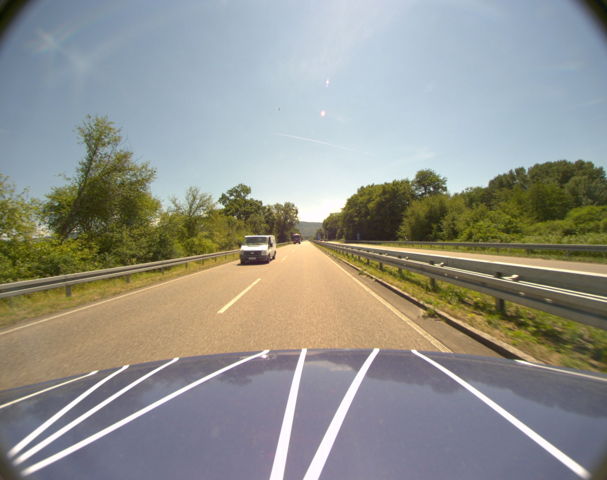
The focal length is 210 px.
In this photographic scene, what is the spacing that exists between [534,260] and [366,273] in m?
10.3

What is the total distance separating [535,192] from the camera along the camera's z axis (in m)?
65.2

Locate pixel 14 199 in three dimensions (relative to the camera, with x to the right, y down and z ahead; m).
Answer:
(-10.61, -1.58, 7.80)

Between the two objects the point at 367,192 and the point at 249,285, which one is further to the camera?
the point at 367,192

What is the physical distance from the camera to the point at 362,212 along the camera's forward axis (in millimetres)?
58102

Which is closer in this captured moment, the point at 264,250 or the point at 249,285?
the point at 249,285

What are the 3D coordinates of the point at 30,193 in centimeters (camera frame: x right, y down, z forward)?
(-1097, -196, 851)

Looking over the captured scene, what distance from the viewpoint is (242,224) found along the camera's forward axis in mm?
40467

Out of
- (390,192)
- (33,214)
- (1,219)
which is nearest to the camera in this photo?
(1,219)

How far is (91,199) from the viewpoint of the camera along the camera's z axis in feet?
41.7

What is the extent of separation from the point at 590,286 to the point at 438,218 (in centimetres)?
3161

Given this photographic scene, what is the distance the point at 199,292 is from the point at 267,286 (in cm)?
226

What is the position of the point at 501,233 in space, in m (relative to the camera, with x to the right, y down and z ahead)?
(16.72, -0.74, 18.14)

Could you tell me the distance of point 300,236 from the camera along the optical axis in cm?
7875

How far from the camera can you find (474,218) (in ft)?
70.5

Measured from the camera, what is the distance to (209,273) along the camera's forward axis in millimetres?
11432

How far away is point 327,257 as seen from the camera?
1880cm

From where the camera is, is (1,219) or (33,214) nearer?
(1,219)

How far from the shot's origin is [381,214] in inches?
1904

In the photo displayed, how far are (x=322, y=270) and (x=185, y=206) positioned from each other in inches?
788

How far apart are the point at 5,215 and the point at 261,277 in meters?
9.66

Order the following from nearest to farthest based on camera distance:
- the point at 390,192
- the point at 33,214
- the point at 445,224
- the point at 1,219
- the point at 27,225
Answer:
1. the point at 1,219
2. the point at 33,214
3. the point at 27,225
4. the point at 445,224
5. the point at 390,192

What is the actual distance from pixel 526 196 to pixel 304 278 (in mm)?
86048
